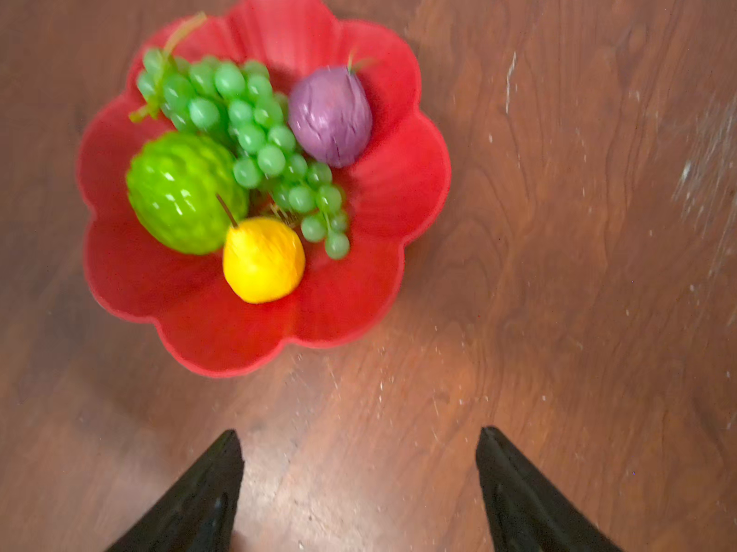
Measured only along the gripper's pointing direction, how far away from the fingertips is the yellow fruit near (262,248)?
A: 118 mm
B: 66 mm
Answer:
A
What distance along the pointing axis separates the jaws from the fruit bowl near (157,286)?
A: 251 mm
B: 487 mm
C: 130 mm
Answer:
C
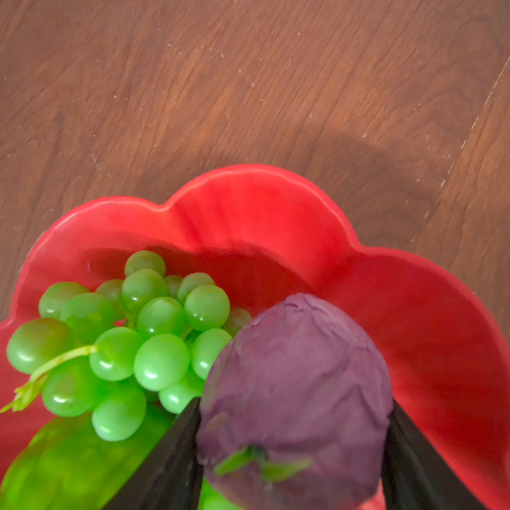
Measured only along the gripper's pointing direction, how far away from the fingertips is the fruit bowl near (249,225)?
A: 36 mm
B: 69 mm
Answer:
B
